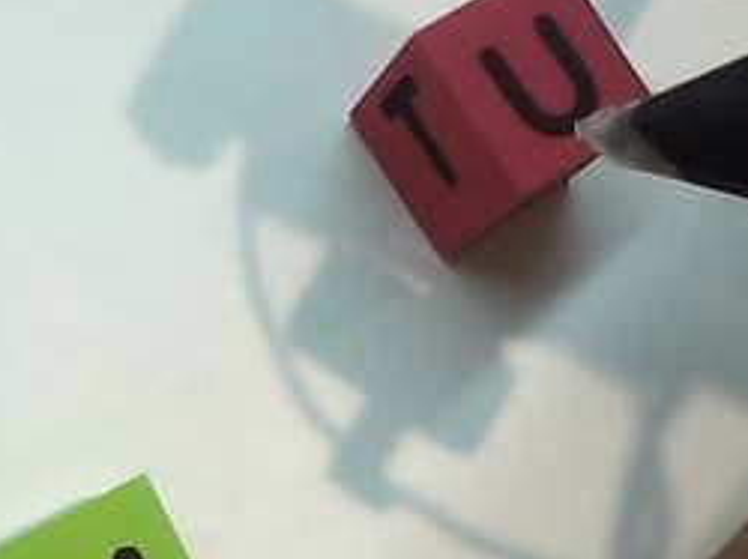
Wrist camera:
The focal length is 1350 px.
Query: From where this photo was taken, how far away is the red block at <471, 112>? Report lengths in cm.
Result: 35.0
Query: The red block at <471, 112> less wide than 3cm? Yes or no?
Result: no
